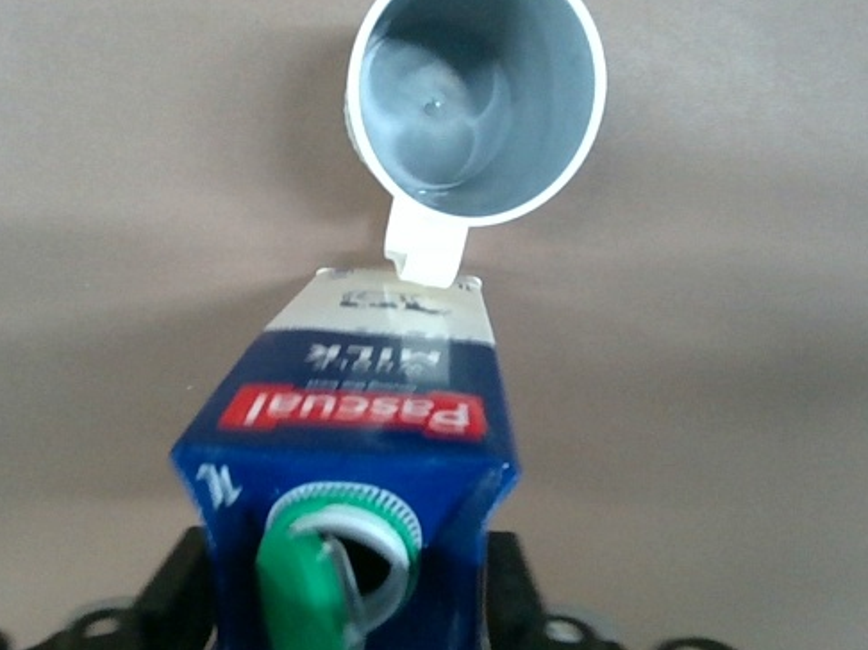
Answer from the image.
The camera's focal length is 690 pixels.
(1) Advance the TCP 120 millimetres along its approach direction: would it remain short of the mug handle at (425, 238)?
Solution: no
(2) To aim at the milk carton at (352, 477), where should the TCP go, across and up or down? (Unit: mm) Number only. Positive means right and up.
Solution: [3, 39]
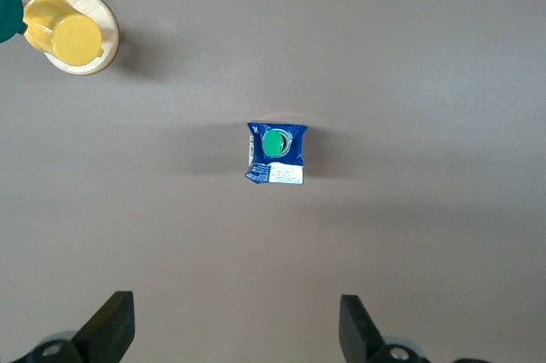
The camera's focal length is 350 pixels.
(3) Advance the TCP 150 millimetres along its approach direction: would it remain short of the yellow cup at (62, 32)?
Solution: yes
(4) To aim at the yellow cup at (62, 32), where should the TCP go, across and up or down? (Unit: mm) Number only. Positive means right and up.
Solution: [-232, 221]
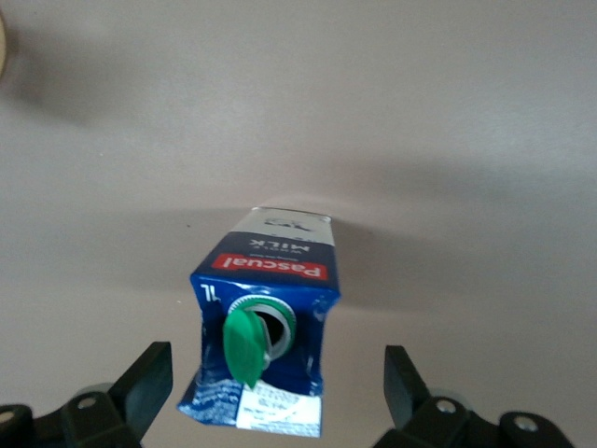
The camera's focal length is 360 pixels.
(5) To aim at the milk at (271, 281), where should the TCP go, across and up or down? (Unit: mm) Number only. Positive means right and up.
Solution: [-3, 37]
